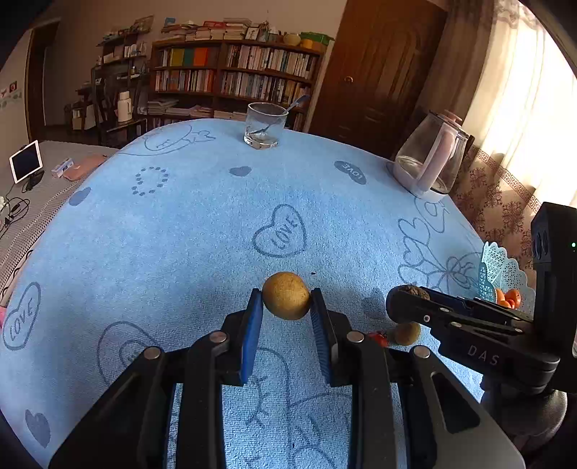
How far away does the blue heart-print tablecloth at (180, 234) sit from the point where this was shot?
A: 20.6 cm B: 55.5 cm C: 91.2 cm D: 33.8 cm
A
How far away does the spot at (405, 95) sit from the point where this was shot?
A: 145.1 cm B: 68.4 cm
A
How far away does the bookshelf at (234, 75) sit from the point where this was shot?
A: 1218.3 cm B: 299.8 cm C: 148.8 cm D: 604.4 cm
C
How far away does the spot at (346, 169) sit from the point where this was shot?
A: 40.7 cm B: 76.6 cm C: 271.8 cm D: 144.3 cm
A
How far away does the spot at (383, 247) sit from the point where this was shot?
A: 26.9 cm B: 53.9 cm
A
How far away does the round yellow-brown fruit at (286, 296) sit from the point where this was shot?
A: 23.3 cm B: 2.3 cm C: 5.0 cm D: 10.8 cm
D
